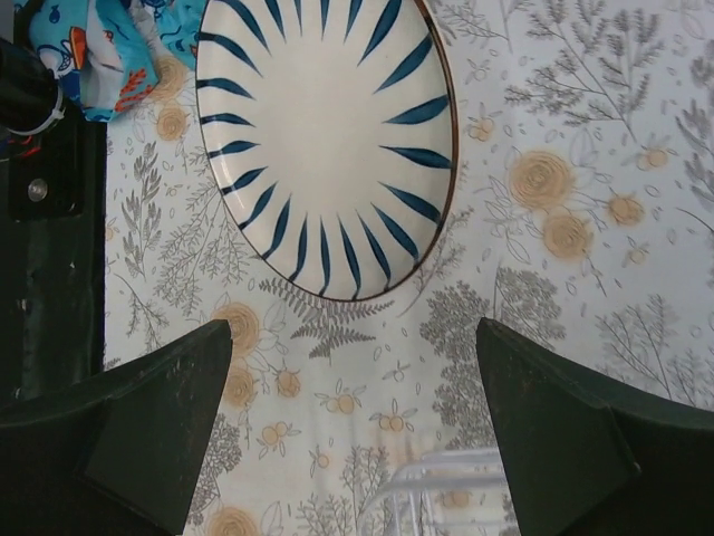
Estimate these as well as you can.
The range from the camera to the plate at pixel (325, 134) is 25.2 centimetres.
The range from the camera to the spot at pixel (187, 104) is 35.0 centimetres.
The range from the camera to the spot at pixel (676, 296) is 26.5 centimetres.
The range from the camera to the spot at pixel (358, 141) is 23.9 centimetres.
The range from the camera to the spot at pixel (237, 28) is 25.8 centimetres.
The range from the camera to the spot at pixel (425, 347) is 29.4 centimetres.
